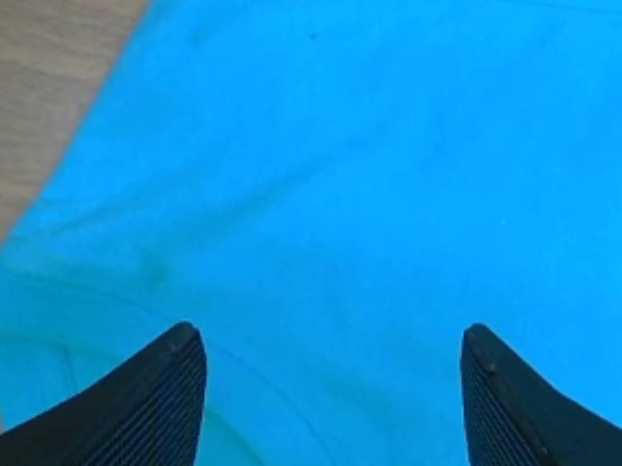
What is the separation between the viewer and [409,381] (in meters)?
0.24

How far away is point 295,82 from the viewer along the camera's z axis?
0.24 metres

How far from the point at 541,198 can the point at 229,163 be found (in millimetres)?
89

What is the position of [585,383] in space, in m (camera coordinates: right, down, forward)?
(0.079, 0.043, 0.243)

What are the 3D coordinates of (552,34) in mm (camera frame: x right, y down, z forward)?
(70, -57, 245)

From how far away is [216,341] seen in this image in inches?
9.42

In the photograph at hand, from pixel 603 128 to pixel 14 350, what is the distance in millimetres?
176

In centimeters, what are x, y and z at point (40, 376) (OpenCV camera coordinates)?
(-7.3, 3.9, 23.7)

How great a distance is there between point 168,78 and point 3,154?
0.05m

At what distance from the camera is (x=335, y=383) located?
24.0cm

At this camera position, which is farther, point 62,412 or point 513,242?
point 513,242

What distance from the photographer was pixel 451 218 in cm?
24.3

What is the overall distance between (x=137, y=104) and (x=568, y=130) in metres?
0.12

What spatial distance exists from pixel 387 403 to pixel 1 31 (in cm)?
14.8

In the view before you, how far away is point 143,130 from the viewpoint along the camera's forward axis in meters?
0.24

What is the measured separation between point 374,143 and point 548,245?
58mm

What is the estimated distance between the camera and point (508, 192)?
0.24m

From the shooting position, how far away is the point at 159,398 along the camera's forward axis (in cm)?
11.6

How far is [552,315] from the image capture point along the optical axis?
0.24 metres

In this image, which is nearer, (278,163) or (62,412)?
(62,412)

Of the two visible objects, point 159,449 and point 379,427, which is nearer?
point 159,449
